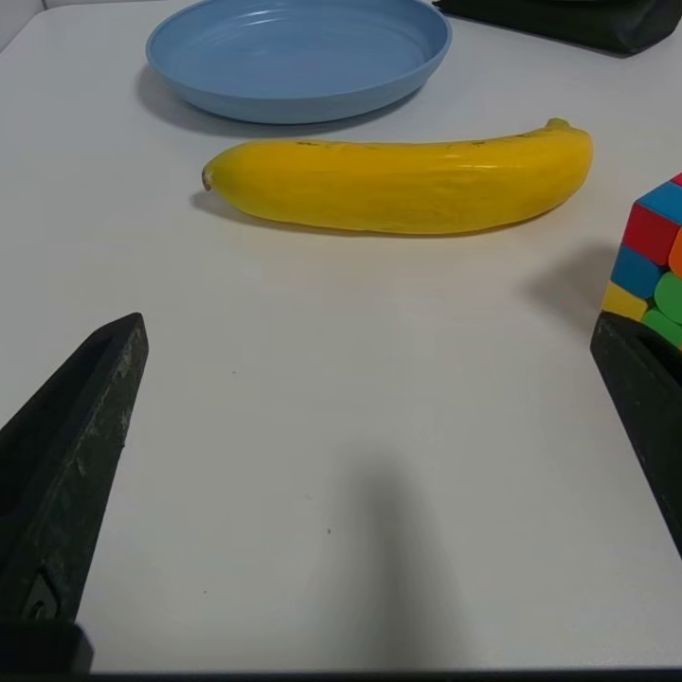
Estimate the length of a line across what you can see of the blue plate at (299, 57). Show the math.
Physical size ≈ 18.6 cm
Edges: (148, 62), (440, 62)
Apparent size = 440 − 148 = 292 px
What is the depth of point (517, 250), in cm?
27.8
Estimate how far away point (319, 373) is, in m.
0.23
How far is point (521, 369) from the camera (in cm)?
22.8
